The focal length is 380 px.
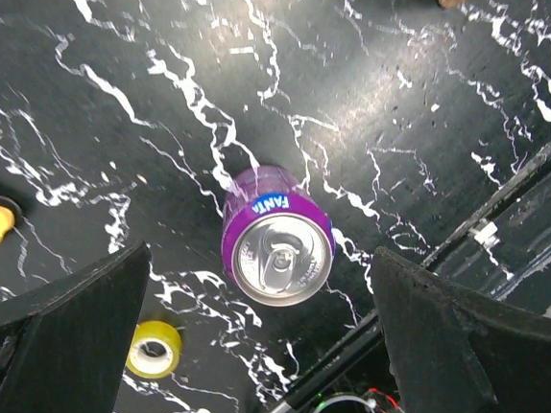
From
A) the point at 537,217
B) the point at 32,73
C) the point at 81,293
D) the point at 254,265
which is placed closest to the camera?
the point at 81,293

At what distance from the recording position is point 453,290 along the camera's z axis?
98 millimetres

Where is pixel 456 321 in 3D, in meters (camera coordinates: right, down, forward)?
(0.040, 0.025, 0.084)

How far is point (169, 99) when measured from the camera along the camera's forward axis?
27.8cm

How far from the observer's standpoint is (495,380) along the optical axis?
70mm

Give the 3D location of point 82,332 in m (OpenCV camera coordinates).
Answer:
(-0.049, 0.032, 0.093)

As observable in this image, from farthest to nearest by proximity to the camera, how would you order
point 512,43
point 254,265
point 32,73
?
1. point 512,43
2. point 32,73
3. point 254,265

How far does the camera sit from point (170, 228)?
306 mm

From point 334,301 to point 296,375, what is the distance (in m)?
0.085

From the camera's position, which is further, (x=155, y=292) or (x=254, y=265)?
(x=155, y=292)

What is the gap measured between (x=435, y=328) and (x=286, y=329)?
26.7cm

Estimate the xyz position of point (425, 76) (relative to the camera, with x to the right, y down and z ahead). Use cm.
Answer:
(11.7, -10.2, 29.6)

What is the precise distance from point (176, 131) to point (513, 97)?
0.891 feet

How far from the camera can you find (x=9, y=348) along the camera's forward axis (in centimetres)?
6.6

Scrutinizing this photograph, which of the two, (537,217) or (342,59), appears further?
(537,217)

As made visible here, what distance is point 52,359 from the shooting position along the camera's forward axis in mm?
80

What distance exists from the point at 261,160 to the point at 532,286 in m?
0.284

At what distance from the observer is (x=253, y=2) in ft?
0.875

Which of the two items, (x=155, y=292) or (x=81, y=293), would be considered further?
(x=155, y=292)

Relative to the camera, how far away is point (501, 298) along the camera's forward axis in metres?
0.359

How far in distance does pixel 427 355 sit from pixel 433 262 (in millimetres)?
270

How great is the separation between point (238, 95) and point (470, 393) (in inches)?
9.80

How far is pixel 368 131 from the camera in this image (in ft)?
0.993
